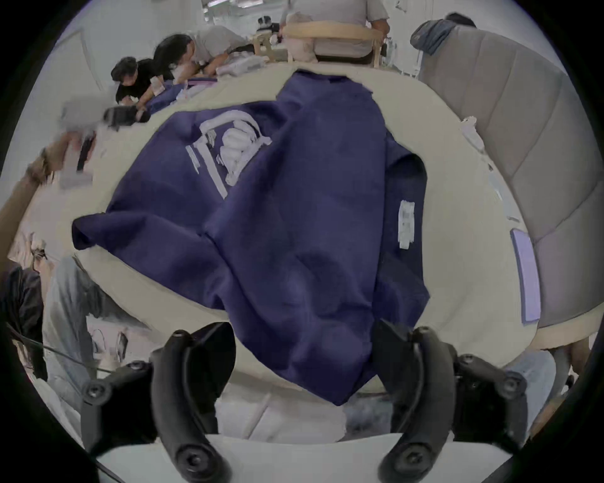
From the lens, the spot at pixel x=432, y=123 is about 0.287 m away.
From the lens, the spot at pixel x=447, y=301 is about 0.143 m away.
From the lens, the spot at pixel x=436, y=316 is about 0.140 m away.
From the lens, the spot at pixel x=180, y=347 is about 0.057 m away.
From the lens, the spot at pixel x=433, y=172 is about 0.215 m away.
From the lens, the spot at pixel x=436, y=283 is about 0.152 m away.
